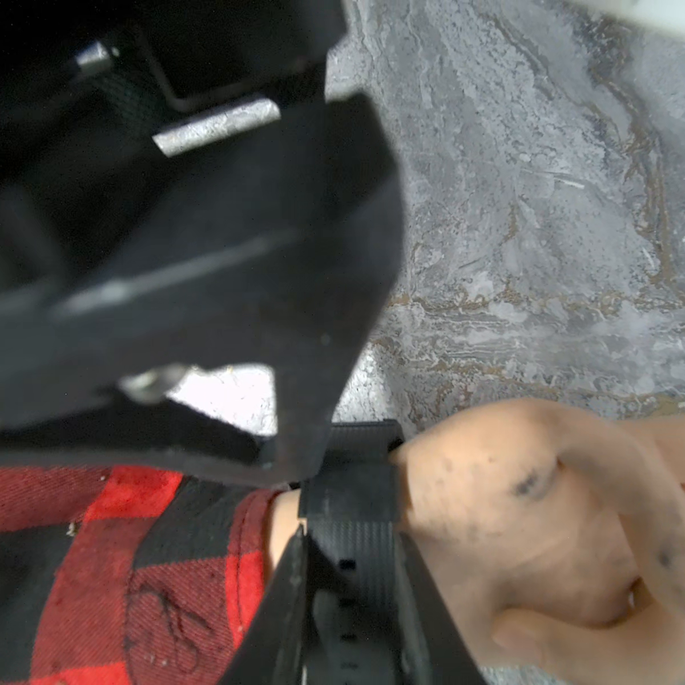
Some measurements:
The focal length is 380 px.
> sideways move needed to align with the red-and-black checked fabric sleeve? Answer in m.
0.108 left
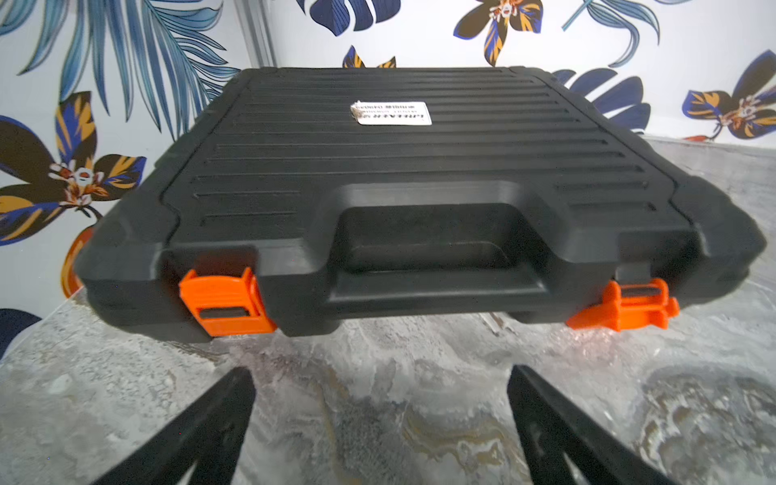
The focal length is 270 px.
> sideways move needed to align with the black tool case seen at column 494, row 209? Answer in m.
0.068 right
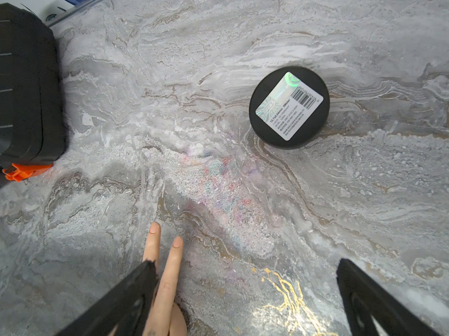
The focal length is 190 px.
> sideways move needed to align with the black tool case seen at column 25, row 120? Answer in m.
0.338 left
